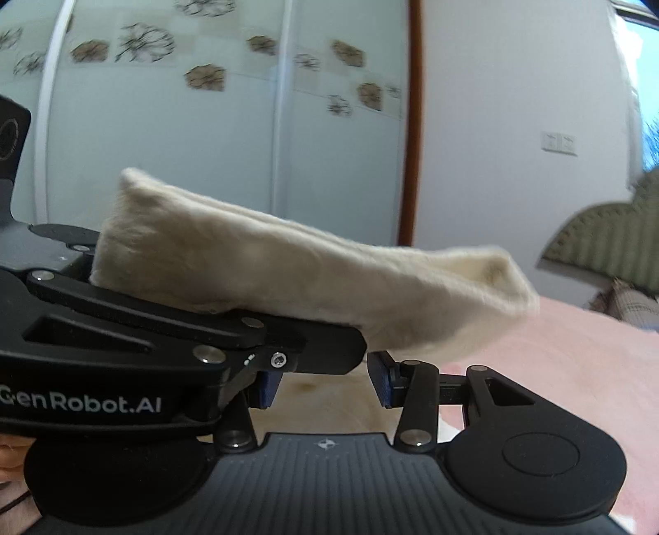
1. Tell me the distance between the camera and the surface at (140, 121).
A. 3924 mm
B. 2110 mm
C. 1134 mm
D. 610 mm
D. 610 mm
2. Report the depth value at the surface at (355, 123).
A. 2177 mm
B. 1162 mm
B. 1162 mm
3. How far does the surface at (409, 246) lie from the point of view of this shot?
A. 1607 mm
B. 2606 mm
A. 1607 mm
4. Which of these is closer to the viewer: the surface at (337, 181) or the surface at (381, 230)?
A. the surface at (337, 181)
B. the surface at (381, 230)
A. the surface at (337, 181)
